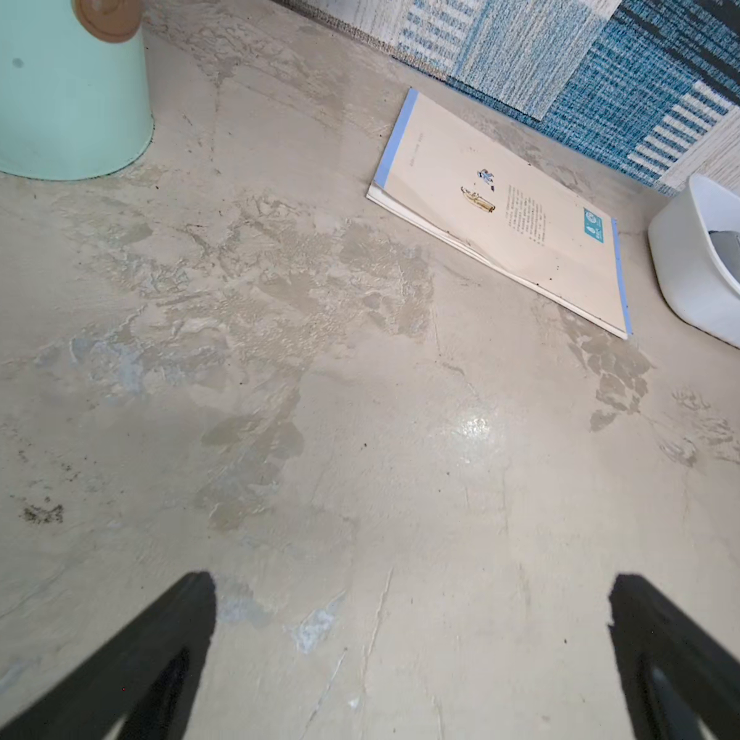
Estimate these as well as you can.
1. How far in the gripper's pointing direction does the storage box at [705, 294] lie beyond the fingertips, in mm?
335 millimetres
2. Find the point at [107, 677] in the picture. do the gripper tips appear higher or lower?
higher
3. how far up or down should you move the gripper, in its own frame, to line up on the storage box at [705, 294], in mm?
45 millimetres down
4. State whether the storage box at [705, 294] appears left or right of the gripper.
right
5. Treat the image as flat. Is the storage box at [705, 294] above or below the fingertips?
above
